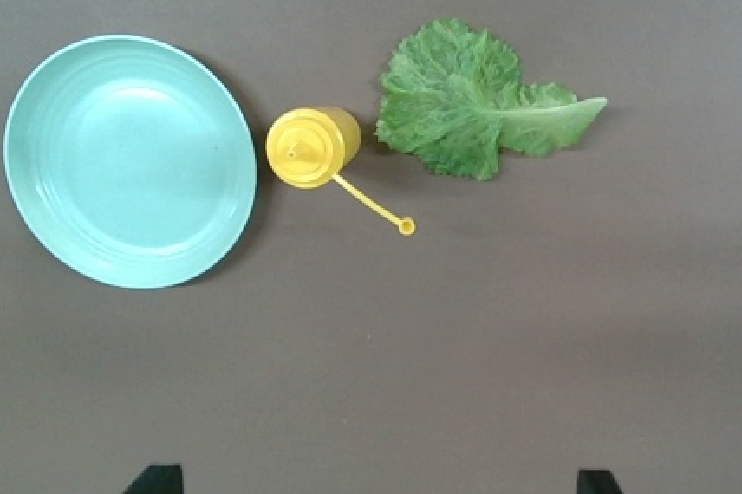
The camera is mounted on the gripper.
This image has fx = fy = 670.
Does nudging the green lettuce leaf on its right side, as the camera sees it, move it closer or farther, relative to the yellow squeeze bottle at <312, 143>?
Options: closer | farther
closer

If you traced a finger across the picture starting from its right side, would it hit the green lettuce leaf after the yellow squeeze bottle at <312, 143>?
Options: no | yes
no

